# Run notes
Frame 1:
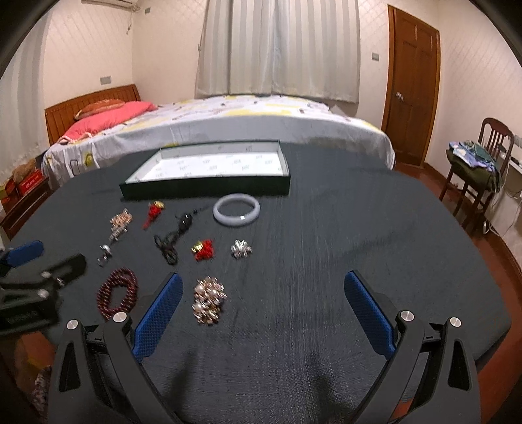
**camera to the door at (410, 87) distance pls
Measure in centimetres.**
The range from the camera to the door at (410, 87) is 139.4 cm.

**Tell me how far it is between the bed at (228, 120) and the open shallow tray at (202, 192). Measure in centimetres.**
The distance from the bed at (228, 120) to the open shallow tray at (202, 192) is 41.9 cm.

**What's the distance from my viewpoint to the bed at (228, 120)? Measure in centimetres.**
The camera sees the bed at (228, 120) at a depth of 62.3 cm.

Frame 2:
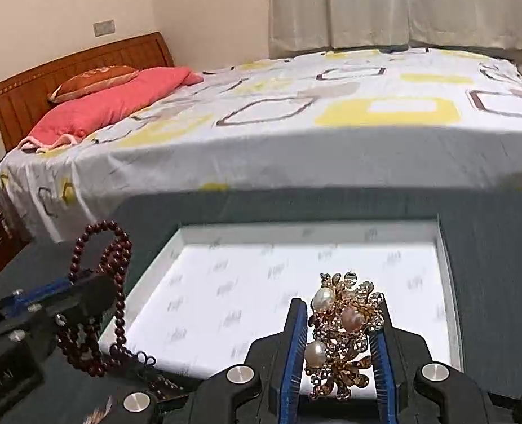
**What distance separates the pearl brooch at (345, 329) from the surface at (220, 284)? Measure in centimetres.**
The pearl brooch at (345, 329) and the surface at (220, 284) sit about 27.9 cm from each other.

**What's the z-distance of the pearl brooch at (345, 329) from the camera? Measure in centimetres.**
The range from the camera to the pearl brooch at (345, 329) is 10.7 cm.

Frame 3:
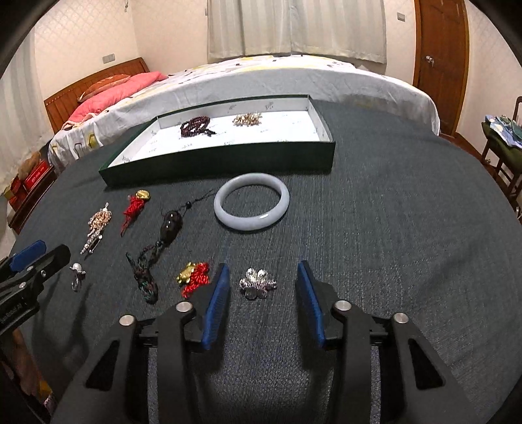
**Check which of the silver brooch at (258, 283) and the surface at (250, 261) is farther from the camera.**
As for the silver brooch at (258, 283) and the surface at (250, 261), the farther away is the surface at (250, 261).

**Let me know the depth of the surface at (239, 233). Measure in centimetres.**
From the look of it, the surface at (239, 233) is 16.1 cm from the camera.

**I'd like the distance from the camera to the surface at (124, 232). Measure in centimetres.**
Measured from the camera, the surface at (124, 232) is 17.5 cm away.

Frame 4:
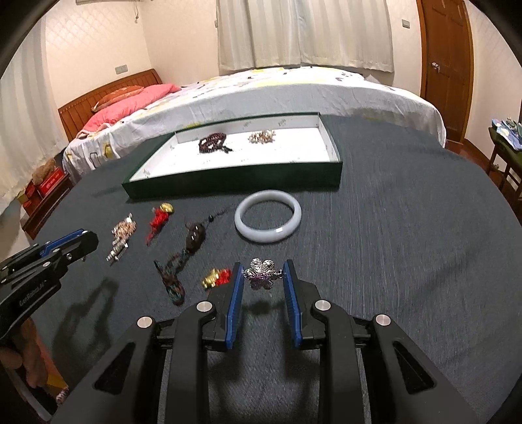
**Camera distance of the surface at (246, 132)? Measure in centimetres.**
The camera is separated from the surface at (246, 132) by 38.7 cm.

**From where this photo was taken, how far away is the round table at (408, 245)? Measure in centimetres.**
The distance between the lens and the round table at (408, 245) is 15.4 cm.

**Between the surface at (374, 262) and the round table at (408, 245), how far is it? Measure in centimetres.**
The surface at (374, 262) lies at a distance from the round table at (408, 245) of about 4.6 cm.

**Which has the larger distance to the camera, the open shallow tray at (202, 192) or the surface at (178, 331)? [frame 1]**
Of the open shallow tray at (202, 192) and the surface at (178, 331), the one farther from the camera is the open shallow tray at (202, 192).

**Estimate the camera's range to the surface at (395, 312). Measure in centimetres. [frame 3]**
From the lens, the surface at (395, 312) is about 10.2 cm away.

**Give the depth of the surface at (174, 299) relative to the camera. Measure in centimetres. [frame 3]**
Looking through the camera, the surface at (174, 299) is about 12.6 cm away.

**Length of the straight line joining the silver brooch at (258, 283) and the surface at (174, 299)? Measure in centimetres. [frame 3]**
Measured point to point, the silver brooch at (258, 283) and the surface at (174, 299) are 6.3 cm apart.

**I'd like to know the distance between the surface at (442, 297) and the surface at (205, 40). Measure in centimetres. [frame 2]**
The straight-line distance between the surface at (442, 297) and the surface at (205, 40) is 220.0 cm.

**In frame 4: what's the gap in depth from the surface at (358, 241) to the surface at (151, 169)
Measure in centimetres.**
The depth gap between the surface at (358, 241) and the farther surface at (151, 169) is 16.4 cm.

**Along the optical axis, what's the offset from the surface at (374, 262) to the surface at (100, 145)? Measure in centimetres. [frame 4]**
Along the optical axis, the surface at (100, 145) lies beyond the surface at (374, 262) by 56.7 cm.

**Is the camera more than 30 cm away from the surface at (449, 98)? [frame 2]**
yes

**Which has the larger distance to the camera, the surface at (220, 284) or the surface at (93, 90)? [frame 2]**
Comparing the surface at (220, 284) with the surface at (93, 90), the object at greater depth is the surface at (93, 90).

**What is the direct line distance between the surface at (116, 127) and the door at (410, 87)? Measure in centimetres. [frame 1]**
Going straight from the surface at (116, 127) to the door at (410, 87) covers 273.7 cm.

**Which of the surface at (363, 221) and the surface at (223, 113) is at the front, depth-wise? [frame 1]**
The nearer to the camera, of the surface at (363, 221) and the surface at (223, 113), is the surface at (363, 221).

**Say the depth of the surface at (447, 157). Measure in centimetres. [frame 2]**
The camera depth at the surface at (447, 157) is 45.9 cm.

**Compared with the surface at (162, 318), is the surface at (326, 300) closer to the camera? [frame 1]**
no

